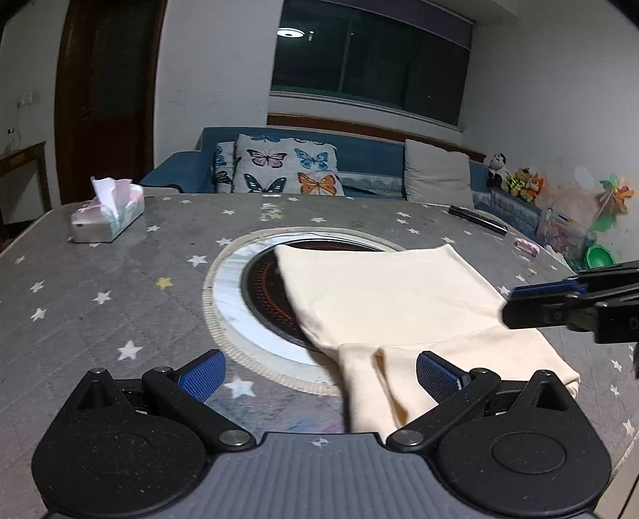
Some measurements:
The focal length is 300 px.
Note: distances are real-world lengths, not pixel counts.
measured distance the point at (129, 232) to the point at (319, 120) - 1960 millimetres
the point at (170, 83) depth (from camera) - 1395 millimetres
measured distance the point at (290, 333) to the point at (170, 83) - 1958 millimetres
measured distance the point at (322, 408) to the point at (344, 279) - 178 millimetres
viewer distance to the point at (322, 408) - 201 millimetres
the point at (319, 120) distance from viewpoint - 1975 millimetres
